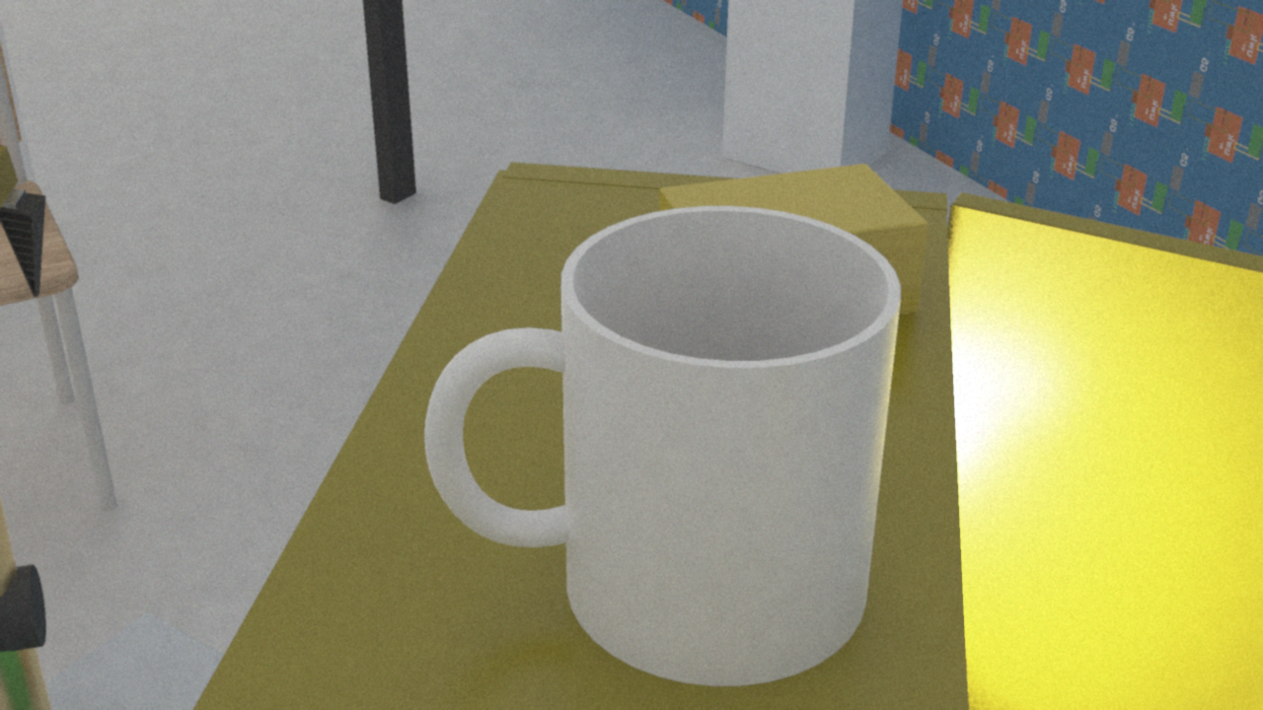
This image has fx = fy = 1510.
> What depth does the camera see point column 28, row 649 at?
3.7 feet
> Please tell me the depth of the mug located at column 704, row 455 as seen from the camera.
1.2 feet
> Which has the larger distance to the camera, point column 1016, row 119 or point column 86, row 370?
point column 1016, row 119
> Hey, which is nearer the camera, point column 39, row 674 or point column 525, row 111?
point column 39, row 674
